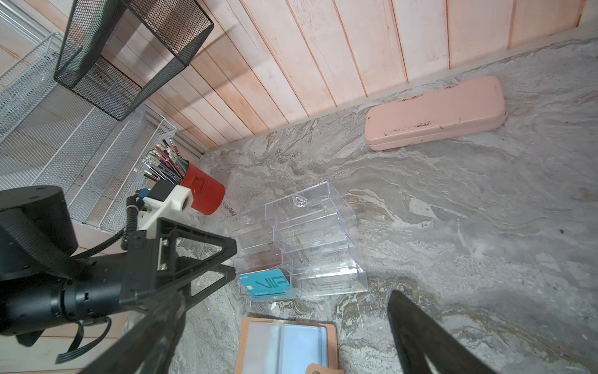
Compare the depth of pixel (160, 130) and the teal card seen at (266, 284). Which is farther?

pixel (160, 130)

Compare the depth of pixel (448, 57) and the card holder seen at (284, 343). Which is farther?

pixel (448, 57)

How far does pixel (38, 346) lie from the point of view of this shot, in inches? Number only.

18.9

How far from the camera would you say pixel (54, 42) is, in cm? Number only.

49.6

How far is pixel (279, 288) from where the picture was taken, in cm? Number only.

31.8

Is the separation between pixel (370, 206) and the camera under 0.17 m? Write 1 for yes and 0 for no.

0

